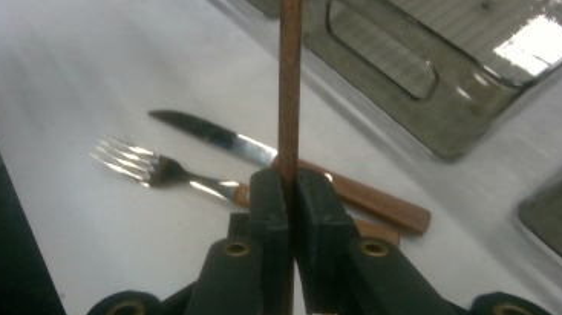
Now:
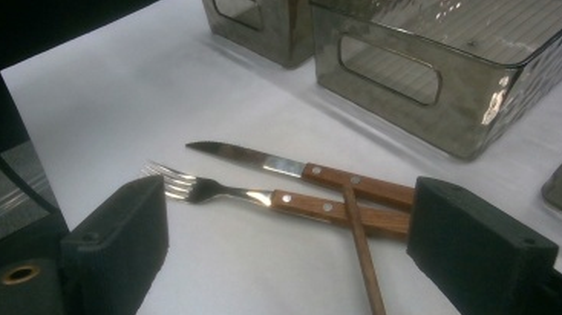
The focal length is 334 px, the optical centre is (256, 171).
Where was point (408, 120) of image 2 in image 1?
[395, 107]
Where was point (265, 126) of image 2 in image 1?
[238, 95]
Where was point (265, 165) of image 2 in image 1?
[233, 148]
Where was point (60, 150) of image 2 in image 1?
[7, 106]
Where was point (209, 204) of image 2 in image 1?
[170, 190]
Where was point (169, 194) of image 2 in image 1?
[127, 173]
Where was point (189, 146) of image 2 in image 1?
[151, 114]
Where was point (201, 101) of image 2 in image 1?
[167, 55]
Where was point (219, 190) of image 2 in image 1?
[183, 176]
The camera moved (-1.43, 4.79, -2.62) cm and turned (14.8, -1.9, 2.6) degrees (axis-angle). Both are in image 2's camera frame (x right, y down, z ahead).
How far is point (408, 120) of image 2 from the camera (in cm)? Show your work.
Match in image 1: (395, 107)
Lens distortion: small
Corrected for the turn = (395, 107) rotated by (-14.8, 1.9, -2.6) degrees = (404, 187)
Disparity in y = 187 - 120 = 67 px
Pixels from centre = 187 - 171 = 16 px
Depth = (focal length × move down - pixels from centre × move ahead) / disparity = (334 × 4.79 - 16 × (-2.62)) / 67 = (1599.86 - (-41.92)) / 67 = 1641.78 / 67 = 24.5 cm
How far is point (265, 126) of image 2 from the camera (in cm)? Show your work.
Match in image 1: (238, 95)
Lens distortion: small
Corrected for the turn = (238, 95) rotated by (-14.8, 1.9, -2.6) degrees = (248, 183)
Disparity in y = 183 - 126 = 57 px
Pixels from centre = 183 - 171 = 12 px
Depth = (focal length × move down - pixels from centre × move ahead) / disparity = (334 × 4.79 - 12 × (-2.62)) / 57 = (1599.86 - (-31.44)) / 57 = 1631.3 / 57 = 28.6 cm
